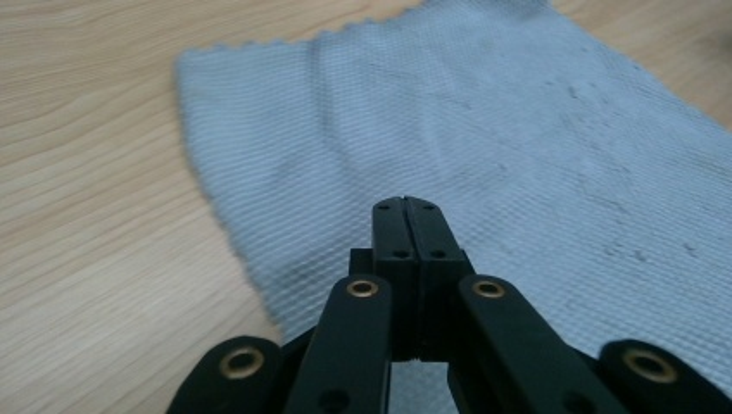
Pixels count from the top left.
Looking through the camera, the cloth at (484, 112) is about 18.0 centimeters away.
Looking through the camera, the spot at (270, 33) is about 19.4 centimeters away.
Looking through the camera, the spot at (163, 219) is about 13.4 centimeters away.
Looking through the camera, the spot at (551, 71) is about 20.4 centimeters away.
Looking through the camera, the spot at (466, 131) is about 17.2 centimeters away.
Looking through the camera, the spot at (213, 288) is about 12.4 centimeters away.
